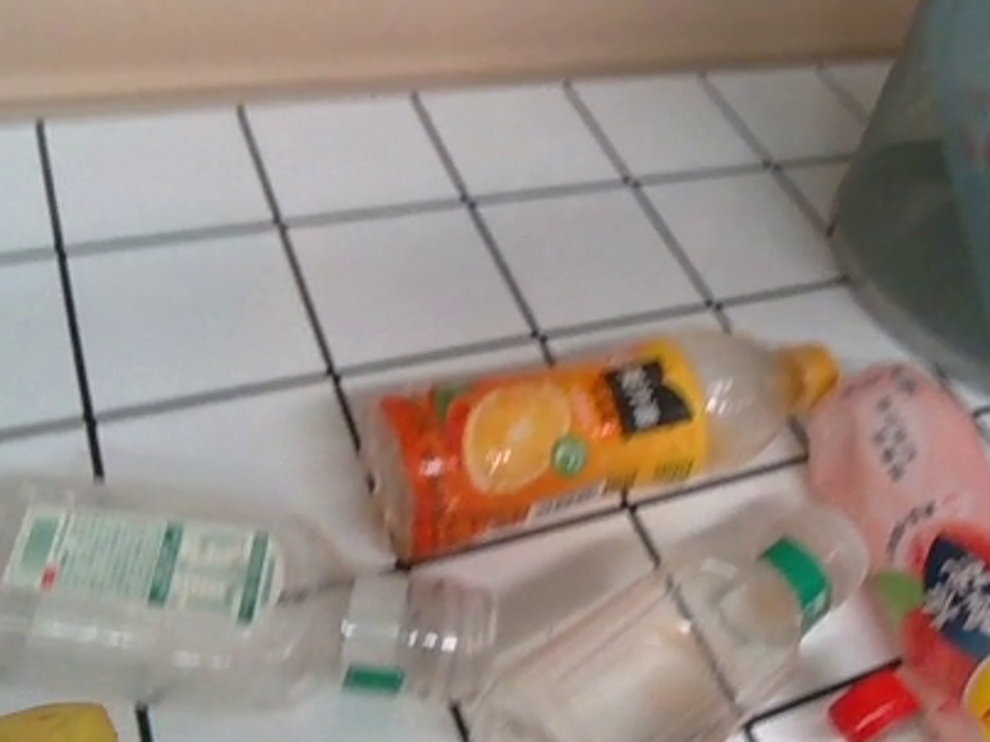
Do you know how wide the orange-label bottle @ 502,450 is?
It's about 5.2 centimeters across.
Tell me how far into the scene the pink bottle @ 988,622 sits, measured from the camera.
Roughly 34.2 centimeters from the viewpoint.
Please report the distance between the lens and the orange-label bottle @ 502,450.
Around 35.0 centimeters.
